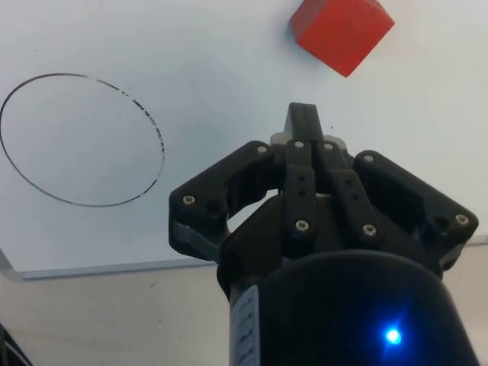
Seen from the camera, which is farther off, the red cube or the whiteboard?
The whiteboard
